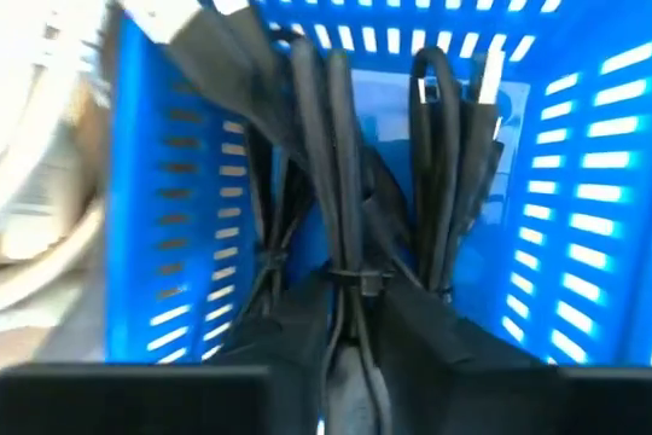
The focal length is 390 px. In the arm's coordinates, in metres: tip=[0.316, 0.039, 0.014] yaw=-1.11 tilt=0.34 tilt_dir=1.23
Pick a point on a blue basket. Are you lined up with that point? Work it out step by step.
Blue basket: pixel (565, 261)
Spot straight below the gripper: (353, 282)
Error right in the picture ≈ 0.052 m
Error up in the picture ≈ 0.010 m
Picture right, in the arm's axes = (cos(yaw), sin(yaw)) = (cos(-1.11), sin(-1.11)) = (0.445, -0.896)
Picture up, in the arm's axes = (-sin(yaw), cos(yaw)) = (0.896, 0.445)
Move = error right * picture right + error up * picture up = 0.052 * (0.445, -0.896) + 0.010 * (0.896, 0.445) = (0.032, -0.042) m
New position = tip + move = (0.316, 0.039) + (0.032, -0.042) = (0.348, -0.003) m
Distance to move = sqrt(0.032^2 + (-0.042)^2) = 0.053 m
Lined up (within 0.02 m)? 0.053 >= 0.02, so no
